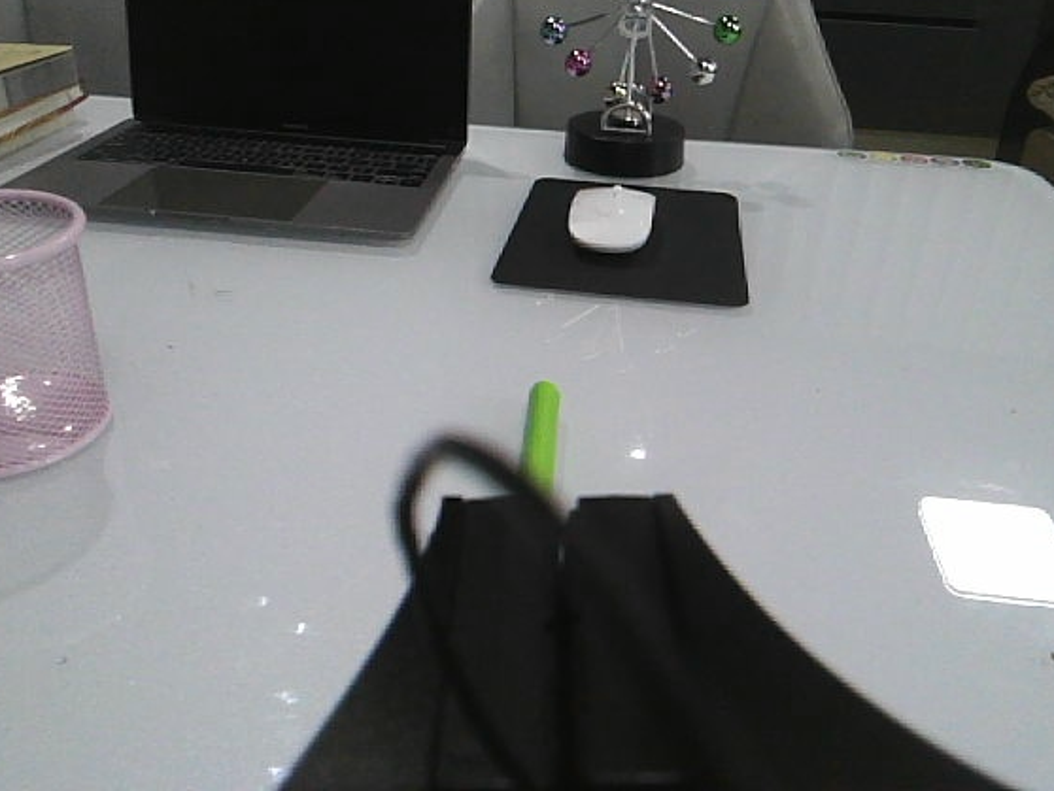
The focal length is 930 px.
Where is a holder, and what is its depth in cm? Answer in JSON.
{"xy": [16, 333], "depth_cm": 37.7}
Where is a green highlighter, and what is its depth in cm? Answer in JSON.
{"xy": [544, 433], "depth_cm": 42.5}
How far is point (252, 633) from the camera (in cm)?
33.2
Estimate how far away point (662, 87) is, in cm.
80.8
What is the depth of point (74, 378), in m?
0.407
